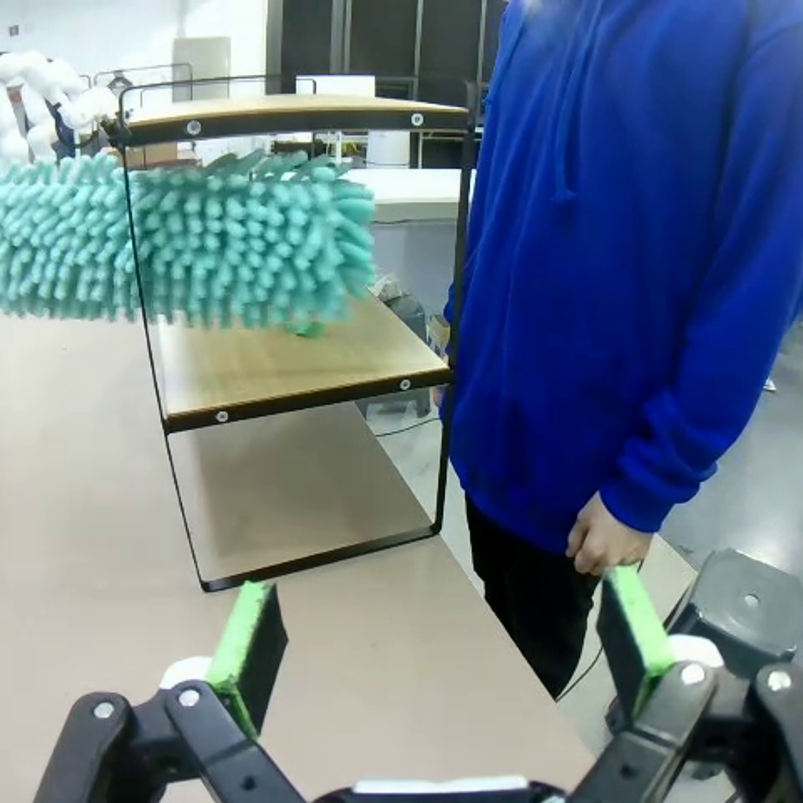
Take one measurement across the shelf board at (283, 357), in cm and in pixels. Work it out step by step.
True size ≈ 20.0 cm
Opposite edges: (159, 379), (415, 335)
Apparent size = √((415 - 159)² + (379 - 335)²) = 260 px
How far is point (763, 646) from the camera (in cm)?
90.7
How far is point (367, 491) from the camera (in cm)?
56.7
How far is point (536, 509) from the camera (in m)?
0.671
